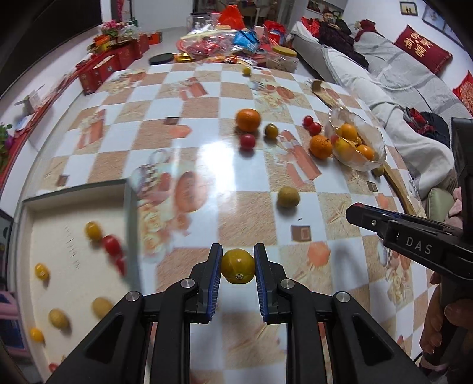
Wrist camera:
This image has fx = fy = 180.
Query: If the true camera distance of the tan round fruit at 288,197 were mistakenly recorded as the distance of the yellow cherry tomato at 238,266, would the recorded value for the yellow cherry tomato at 238,266 be too high or too low?
Result: too high
Query: Suppose a depth sensor's output is colored so far things are bright and near things are dark. Which of the yellow cherry tomato at 238,266 or the red tomato at 247,141 shows up darker?
Result: the yellow cherry tomato
Query: If the photo is trimmed a little at a time from the bottom, which of the tan round fruit at 288,197 or the yellow cherry tomato at 238,266 gets cut off first?
Result: the yellow cherry tomato
